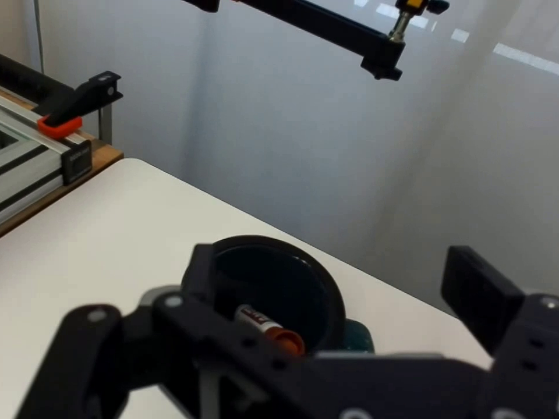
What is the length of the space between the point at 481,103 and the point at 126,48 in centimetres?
90.6

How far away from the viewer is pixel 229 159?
1.216 meters

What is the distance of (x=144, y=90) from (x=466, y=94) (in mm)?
838

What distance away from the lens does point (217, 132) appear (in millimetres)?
1187

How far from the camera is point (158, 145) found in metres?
1.294

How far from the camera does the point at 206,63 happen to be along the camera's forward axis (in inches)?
42.92

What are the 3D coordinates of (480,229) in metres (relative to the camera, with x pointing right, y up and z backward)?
(0.467, -0.047, -1.038)

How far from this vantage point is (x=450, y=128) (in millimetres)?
949

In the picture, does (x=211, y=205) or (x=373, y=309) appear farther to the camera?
(x=211, y=205)

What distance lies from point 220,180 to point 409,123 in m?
0.559

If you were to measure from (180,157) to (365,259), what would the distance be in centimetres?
62.2

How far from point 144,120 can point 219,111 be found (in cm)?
27.1

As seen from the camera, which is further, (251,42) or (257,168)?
(257,168)

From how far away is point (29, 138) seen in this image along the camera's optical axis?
390 millimetres

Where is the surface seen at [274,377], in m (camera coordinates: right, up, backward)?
(-0.001, -0.032, -0.081)

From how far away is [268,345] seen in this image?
91mm

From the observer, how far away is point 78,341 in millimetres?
94

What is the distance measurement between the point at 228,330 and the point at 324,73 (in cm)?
96.3

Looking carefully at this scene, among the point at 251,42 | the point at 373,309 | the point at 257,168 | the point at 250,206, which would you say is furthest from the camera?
the point at 250,206

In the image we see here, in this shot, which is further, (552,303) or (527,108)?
(527,108)

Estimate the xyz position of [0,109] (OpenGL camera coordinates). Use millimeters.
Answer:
(-284, 103, -416)

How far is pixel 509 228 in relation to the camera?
3.322ft

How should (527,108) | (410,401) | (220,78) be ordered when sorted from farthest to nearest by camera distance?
(220,78)
(527,108)
(410,401)
